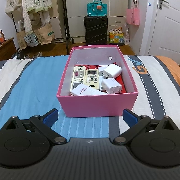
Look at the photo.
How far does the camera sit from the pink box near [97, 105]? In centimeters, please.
27.6 cm.
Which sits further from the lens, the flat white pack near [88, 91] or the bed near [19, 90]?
The bed.
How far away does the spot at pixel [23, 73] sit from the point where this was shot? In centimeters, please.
52.0 cm.
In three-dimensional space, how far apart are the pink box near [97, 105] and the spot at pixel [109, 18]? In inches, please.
68.7 in.
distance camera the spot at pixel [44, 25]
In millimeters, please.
1329 mm.
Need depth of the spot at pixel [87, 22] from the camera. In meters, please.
1.314 m.
